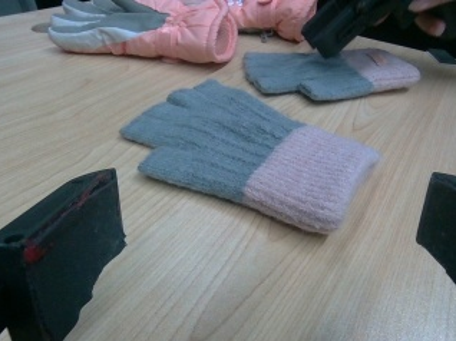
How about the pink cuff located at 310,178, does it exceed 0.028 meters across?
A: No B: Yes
B
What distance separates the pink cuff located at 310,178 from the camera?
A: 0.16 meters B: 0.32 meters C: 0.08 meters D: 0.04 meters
A
